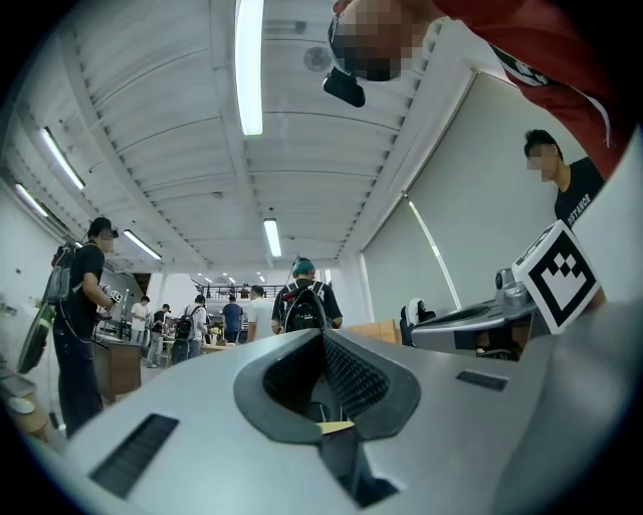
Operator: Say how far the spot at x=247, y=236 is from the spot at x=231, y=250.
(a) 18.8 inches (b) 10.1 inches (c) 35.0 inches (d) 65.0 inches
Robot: c
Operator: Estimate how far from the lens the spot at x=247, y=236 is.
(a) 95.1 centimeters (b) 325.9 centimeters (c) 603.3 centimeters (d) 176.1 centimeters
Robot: b
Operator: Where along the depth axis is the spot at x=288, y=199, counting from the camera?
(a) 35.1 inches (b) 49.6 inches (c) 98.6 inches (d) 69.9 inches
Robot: c
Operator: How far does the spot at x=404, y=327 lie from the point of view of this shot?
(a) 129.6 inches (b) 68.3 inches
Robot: b
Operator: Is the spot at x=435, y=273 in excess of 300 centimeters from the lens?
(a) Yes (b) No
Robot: b
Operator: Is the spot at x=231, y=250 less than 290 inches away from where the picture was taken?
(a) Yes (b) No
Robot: a
